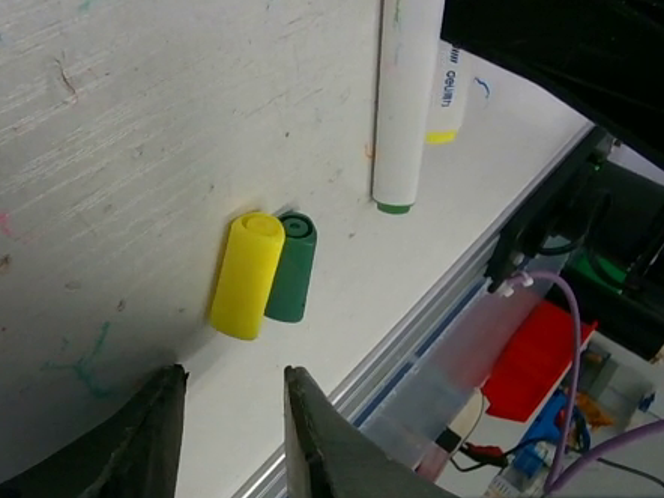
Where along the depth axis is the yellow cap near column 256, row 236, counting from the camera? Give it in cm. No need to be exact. Estimated at 13 cm.
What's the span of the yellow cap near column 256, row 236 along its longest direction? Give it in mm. 32 mm end to end.
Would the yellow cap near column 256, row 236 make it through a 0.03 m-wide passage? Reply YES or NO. YES.
